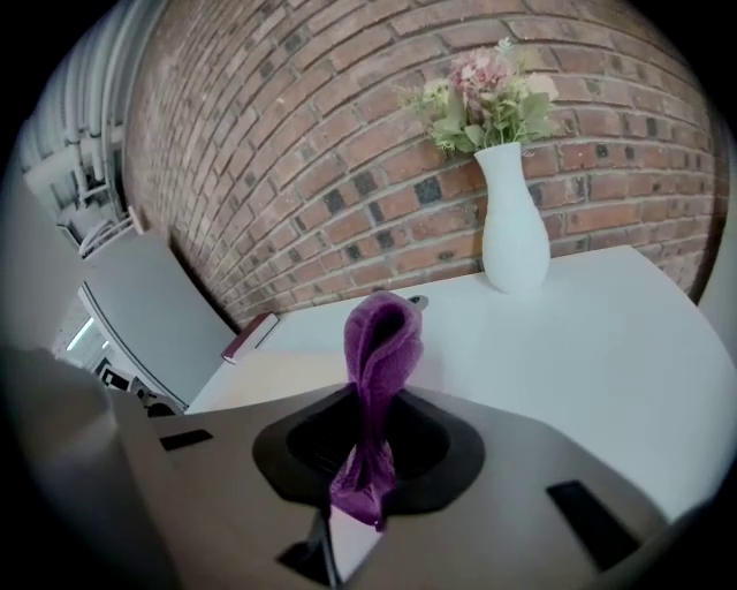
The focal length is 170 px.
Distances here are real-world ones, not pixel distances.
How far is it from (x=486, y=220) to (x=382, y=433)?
11.57 inches

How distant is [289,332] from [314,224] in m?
0.326

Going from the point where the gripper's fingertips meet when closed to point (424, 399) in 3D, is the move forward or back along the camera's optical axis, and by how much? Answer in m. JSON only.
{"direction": "back", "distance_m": 0.022}

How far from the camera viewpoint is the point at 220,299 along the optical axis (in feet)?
2.823

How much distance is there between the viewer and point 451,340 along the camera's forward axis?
23.0cm

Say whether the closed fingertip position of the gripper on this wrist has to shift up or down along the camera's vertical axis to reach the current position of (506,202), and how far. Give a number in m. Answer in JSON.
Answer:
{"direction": "up", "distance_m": 0.180}

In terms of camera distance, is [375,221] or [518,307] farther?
[375,221]

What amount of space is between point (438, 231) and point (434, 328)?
0.620 ft

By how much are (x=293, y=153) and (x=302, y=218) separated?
149 millimetres

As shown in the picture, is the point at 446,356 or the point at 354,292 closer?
the point at 446,356

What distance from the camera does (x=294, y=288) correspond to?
55.8cm

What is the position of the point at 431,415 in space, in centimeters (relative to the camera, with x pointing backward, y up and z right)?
(-6.8, -5.4, 2.8)

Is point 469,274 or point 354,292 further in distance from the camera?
point 354,292

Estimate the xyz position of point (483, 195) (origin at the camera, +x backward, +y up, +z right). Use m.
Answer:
(-0.246, 0.179, 0.198)

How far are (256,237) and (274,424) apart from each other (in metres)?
0.574

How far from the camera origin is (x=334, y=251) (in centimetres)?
41.9

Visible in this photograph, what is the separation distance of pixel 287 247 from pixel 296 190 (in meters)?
0.166

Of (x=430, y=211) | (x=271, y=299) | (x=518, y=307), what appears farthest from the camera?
(x=271, y=299)

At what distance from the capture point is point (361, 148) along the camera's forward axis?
25.9 centimetres

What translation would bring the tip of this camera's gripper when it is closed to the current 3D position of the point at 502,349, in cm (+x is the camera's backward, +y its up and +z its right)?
(-7.4, -1.2, 17.2)

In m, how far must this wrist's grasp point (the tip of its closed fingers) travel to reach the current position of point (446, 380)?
0.138

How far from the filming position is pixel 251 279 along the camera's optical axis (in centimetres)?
61.6

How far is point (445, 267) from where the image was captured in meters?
0.354

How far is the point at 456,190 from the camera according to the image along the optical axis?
25.8 cm

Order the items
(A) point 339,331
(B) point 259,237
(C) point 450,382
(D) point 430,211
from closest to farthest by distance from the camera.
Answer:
(C) point 450,382 → (D) point 430,211 → (A) point 339,331 → (B) point 259,237

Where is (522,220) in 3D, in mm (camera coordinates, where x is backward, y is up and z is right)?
(-174, 102, 201)

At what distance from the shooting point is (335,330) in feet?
1.295
